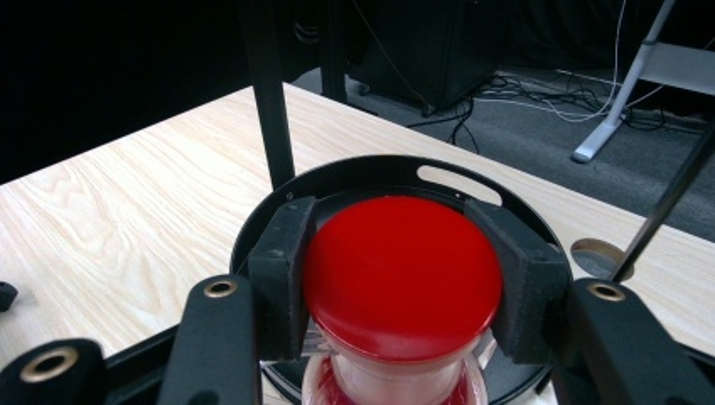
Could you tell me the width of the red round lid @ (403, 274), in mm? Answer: Looks like 42 mm.
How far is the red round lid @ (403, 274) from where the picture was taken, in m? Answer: 0.078 m.
